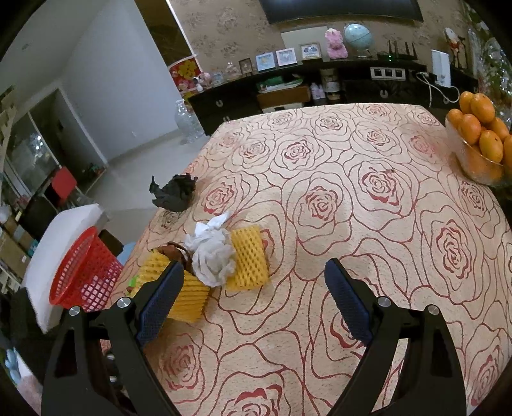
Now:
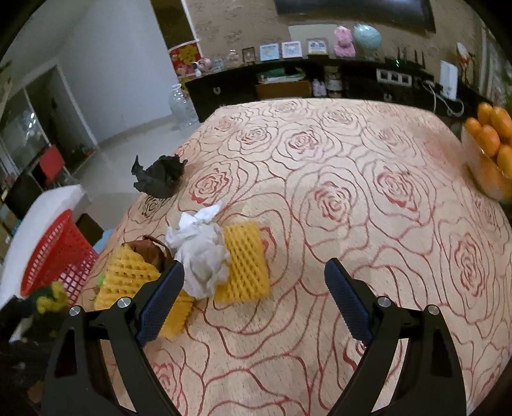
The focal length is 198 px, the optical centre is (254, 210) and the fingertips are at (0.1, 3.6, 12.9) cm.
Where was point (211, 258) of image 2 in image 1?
[221, 255]
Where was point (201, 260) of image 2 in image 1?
[213, 257]
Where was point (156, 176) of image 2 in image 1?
[172, 193]
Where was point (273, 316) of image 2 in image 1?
[272, 299]
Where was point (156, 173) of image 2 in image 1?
[172, 191]
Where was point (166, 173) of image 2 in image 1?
[181, 190]
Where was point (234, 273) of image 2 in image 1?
[240, 266]
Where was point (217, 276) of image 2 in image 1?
[226, 268]
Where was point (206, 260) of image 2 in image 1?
[217, 257]
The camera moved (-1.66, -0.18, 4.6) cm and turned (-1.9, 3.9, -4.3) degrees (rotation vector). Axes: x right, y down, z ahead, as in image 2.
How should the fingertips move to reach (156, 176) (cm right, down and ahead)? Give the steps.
In image 1: (172, 193)
Lens distortion: too large to triangulate
Estimated depth ~ 25.8 cm
Right of the camera ~ -14.2 cm
Down from the camera ~ -5.0 cm
Offset = (right, down, depth) - fingertips = (-14.2, -5.0, 25.8) - (0.1, 3.6, 12.9) = (-14.3, -8.6, 12.9) cm
If I closed now, would that point be between the fingertips? no
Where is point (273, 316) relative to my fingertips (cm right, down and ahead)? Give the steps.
In image 1: (272, 299)
Lens distortion: too large to triangulate
Estimated depth ~ 14.6 cm
Right of the camera ~ 1.6 cm
Down from the camera ~ 8.7 cm
Offset = (right, down, depth) - fingertips = (1.6, 8.7, 14.6) - (0.1, 3.6, 12.9) = (1.5, 5.1, 1.7) cm
If I closed now, would that point be between the fingertips? no
